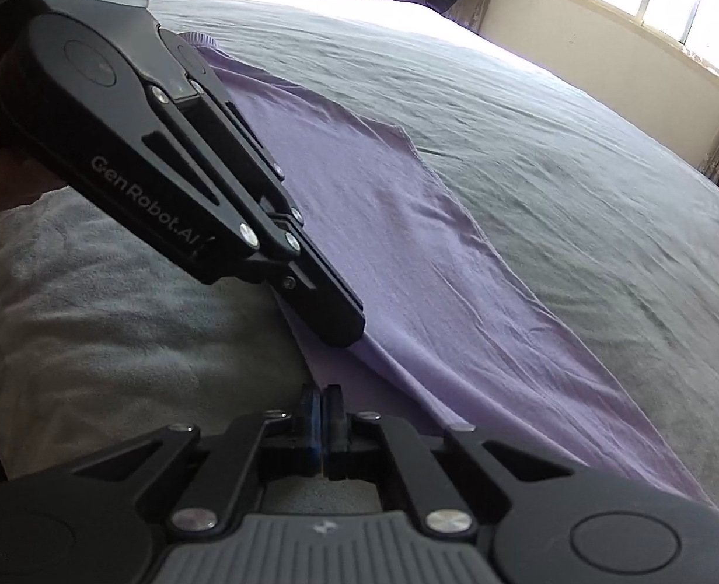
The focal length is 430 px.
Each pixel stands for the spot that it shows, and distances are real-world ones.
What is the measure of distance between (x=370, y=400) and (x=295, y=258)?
0.207 ft

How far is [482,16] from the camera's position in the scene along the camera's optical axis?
232.6 cm

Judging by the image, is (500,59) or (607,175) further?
(500,59)

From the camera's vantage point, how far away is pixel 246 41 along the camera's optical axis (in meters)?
0.542

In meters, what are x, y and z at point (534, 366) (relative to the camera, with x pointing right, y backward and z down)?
(0.092, -0.212, 0.038)

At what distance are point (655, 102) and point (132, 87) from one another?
269.9cm

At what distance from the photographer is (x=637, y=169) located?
0.689 metres

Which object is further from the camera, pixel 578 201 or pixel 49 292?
pixel 578 201

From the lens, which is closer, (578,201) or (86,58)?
(86,58)

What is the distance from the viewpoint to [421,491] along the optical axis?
6.6 centimetres

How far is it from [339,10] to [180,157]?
3.837 feet

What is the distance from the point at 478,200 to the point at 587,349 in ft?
0.521

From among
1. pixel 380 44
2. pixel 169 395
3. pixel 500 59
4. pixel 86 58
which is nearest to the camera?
pixel 86 58

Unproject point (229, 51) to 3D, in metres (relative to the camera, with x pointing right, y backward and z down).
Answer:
(-0.158, -0.469, -0.304)

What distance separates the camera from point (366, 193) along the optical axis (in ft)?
0.919

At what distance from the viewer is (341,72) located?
1.705 ft

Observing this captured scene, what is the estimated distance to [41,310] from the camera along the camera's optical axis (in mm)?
151

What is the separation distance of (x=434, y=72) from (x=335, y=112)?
378 mm

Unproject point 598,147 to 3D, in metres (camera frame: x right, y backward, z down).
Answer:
(0.440, -0.675, -0.258)

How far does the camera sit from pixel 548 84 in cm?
110.7

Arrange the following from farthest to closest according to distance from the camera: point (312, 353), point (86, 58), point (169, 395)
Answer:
1. point (312, 353)
2. point (169, 395)
3. point (86, 58)

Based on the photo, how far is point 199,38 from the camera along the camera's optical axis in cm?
39.3

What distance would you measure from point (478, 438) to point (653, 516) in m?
0.046
